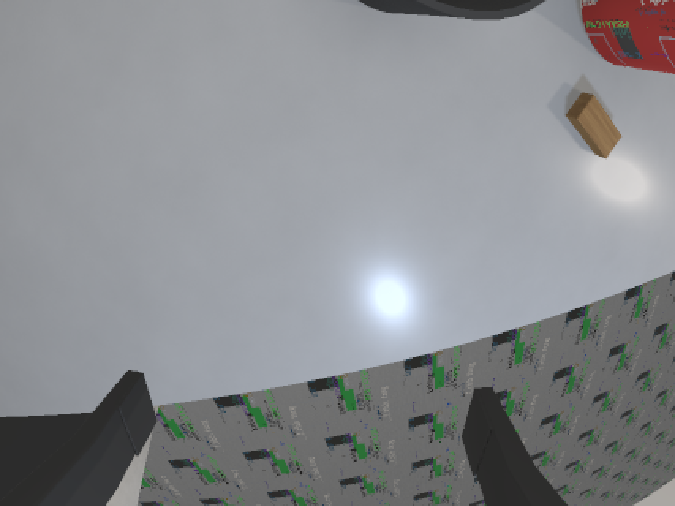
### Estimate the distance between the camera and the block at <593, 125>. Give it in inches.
8.5

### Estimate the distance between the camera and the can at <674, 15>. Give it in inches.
4.8

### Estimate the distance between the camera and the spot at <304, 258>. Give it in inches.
9.6

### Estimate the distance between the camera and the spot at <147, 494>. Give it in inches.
60.2

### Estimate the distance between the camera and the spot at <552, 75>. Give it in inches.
8.3

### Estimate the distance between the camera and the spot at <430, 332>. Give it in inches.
11.1

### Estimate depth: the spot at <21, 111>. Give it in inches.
6.9

